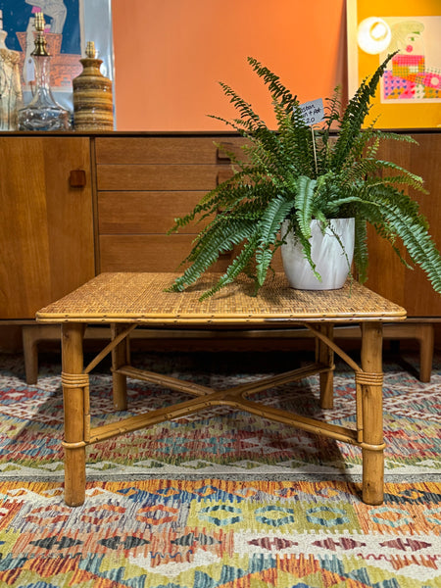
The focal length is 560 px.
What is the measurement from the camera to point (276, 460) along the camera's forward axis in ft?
4.83

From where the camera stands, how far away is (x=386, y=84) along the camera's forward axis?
242 cm

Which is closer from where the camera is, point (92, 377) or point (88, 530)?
point (88, 530)

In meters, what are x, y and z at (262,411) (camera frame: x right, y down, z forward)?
(0.10, 0.29, 1.38)

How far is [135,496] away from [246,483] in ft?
0.87

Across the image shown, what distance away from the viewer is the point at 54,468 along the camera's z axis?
144cm

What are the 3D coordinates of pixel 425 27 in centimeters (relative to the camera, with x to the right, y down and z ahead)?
(88, -114, 241)

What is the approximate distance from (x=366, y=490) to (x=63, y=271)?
4.38ft

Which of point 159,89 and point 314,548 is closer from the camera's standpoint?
point 314,548

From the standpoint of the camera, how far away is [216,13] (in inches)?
96.0

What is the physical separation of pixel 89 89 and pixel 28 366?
1107mm

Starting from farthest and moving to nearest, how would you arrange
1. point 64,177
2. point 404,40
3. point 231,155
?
point 404,40
point 64,177
point 231,155

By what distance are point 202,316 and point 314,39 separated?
5.82ft

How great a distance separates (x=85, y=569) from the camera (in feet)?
3.34

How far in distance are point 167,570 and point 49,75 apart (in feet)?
6.43

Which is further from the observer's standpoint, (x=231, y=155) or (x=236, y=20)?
(x=236, y=20)

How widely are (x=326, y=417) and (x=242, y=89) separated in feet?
4.85

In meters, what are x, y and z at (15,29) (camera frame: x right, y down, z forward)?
(-0.88, -1.14, 2.41)

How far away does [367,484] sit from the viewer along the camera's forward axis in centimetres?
124

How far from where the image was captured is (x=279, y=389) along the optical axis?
208 centimetres

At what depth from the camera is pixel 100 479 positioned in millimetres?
1373

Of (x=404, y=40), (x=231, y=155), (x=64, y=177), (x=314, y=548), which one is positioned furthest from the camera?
(x=404, y=40)

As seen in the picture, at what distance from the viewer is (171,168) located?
201 cm
